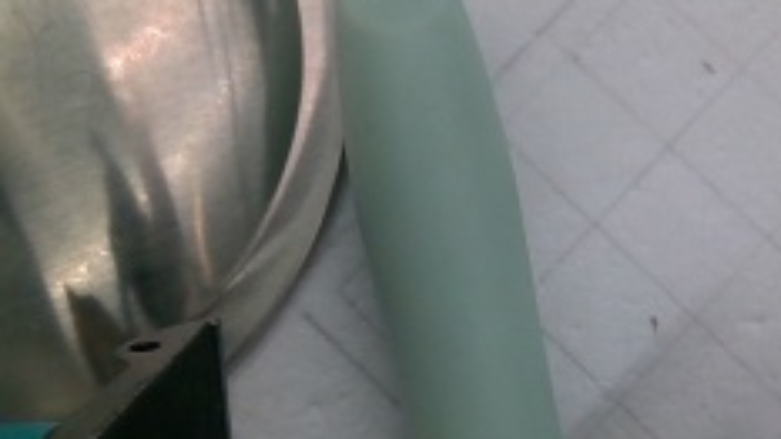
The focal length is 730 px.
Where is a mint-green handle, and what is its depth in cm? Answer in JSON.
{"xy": [430, 162], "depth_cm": 10.8}
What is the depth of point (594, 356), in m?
0.124
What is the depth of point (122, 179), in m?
0.124
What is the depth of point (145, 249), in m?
0.122
